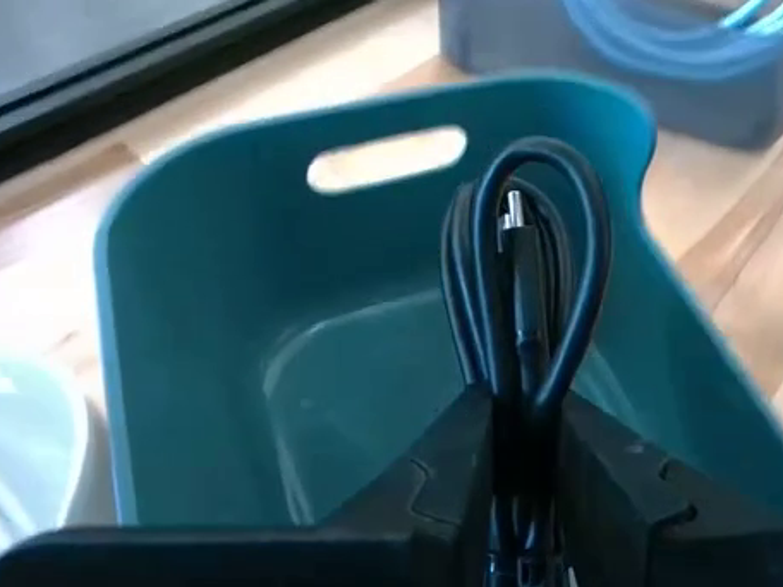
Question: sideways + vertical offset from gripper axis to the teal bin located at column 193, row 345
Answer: 7.9 cm to the left; 0.1 cm up

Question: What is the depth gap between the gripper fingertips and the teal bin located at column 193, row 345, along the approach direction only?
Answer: ~3.0 cm

